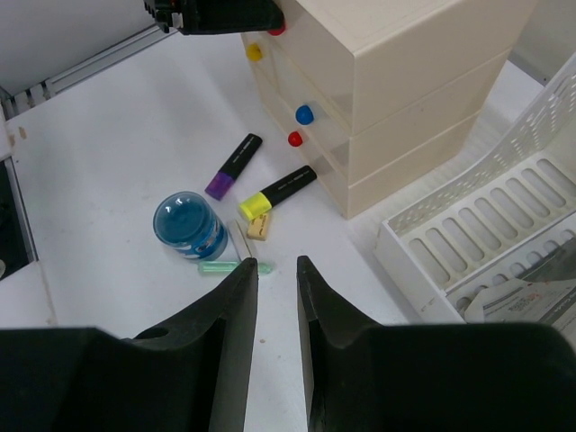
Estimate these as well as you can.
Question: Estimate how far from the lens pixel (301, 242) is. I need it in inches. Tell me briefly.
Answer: From the lens, pixel (301, 242) is about 16.8 inches away.

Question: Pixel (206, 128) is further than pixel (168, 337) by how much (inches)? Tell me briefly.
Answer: The distance from the camera to pixel (206, 128) exceeds that to pixel (168, 337) by 17.7 inches.

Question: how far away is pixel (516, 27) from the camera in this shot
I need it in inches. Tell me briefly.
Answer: Seen from the camera, pixel (516, 27) lies at a depth of 10.8 inches.

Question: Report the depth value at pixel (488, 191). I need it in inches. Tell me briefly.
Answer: Along the camera's viewing axis, pixel (488, 191) is 16.4 inches out.

